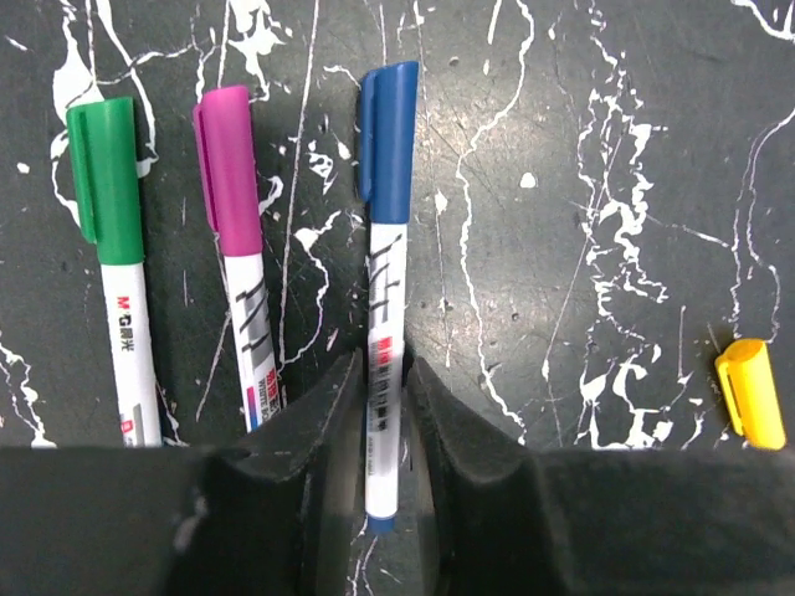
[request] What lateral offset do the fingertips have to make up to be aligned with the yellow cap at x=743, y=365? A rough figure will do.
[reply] 12 centimetres right
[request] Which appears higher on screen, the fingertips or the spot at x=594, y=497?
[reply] the fingertips
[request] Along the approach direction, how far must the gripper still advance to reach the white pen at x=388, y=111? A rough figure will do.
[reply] 3 centimetres
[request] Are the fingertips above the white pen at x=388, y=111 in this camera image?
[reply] no
